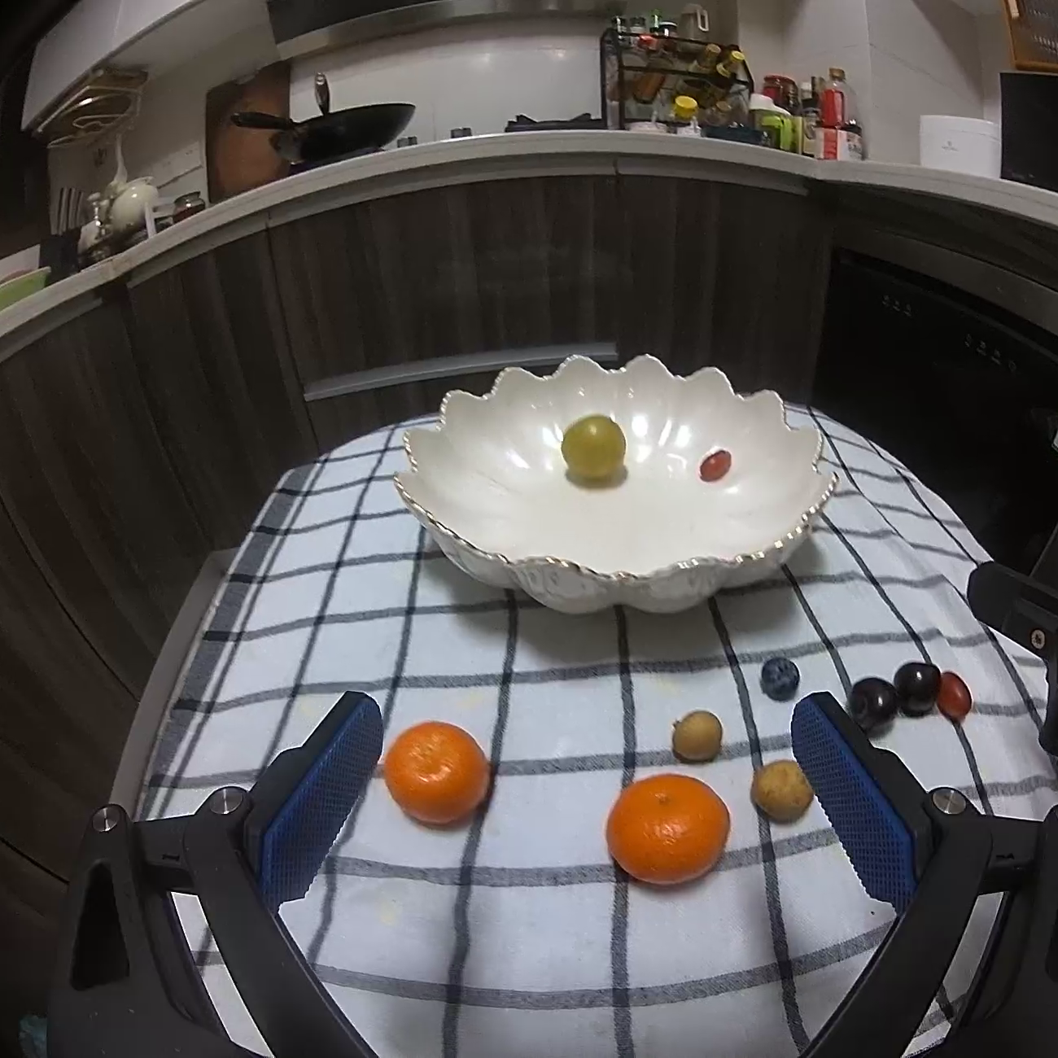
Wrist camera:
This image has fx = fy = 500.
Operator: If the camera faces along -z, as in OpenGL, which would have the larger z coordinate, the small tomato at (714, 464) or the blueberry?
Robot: the blueberry
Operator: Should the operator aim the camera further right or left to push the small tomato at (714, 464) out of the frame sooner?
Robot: left
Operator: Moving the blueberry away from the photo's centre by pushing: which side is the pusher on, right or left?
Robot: left
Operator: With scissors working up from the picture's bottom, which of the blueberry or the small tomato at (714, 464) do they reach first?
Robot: the blueberry
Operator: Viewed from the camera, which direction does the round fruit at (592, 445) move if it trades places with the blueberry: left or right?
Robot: right
